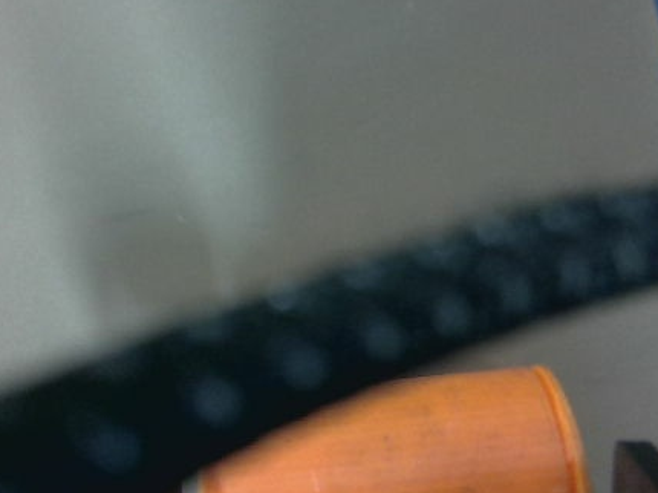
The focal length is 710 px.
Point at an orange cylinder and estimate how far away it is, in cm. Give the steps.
Position in the image: (446, 472)
Endpoints: (213, 469), (585, 469)
Span in pixels = 585 - 213 = 372 px
Real span ≈ 7.7 cm
Distance from the camera = focal length * real span / span in pixels = 710 * 7.7 / 372 = 14.7 cm
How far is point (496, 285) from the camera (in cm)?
18.3
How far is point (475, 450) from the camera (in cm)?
14.7
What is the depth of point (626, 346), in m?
0.185
